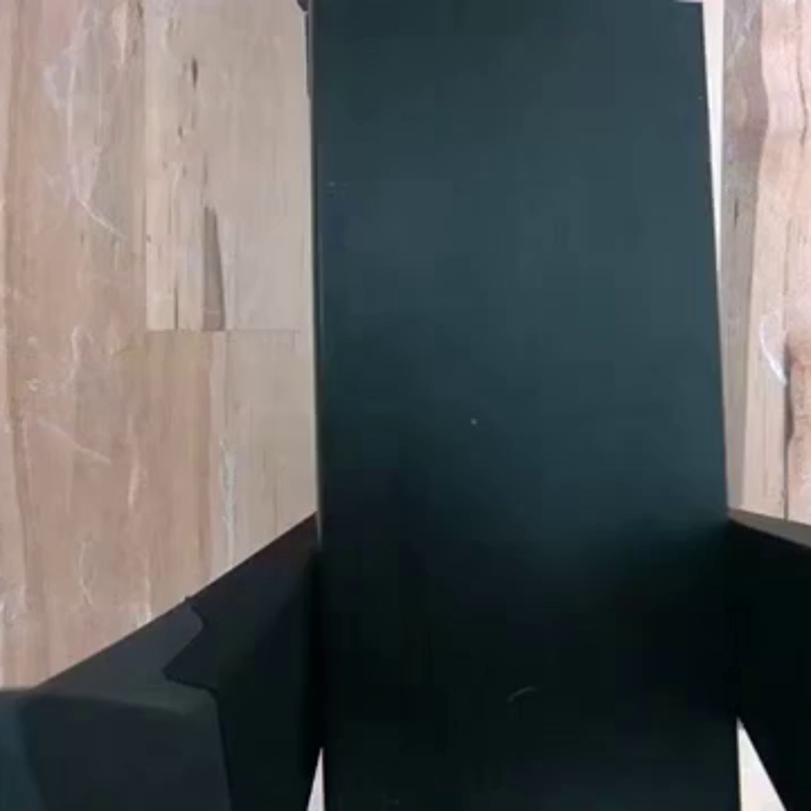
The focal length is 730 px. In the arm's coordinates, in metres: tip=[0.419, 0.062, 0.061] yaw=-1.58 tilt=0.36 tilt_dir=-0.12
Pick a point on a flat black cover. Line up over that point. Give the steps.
Flat black cover: pixel (508, 406)
Where the gripper would land: (506, 535)
Error right in the picture: about -0.003 m
Error up in the picture: about 0.019 m
Picture right, in the arm's axes = (cos(yaw), sin(yaw)) = (cos(-1.58), sin(-1.58)) = (-0.009, -1.000)
Picture up, in the arm's axes = (-sin(yaw), cos(yaw)) = (1.000, -0.009)
Move = error right * picture right + error up * picture up = -0.003 * (-0.009, -1.000) + 0.019 * (1.000, -0.009) = (0.019, 0.003) m
Target = tip + move = (0.419, 0.062) + (0.019, 0.003) = (0.438, 0.065) m
Distance to move = sqrt(0.019^2 + 0.003^2) = 0.019 m
Lined up already (within 0.02 m)? 0.019 < 0.02, so yes
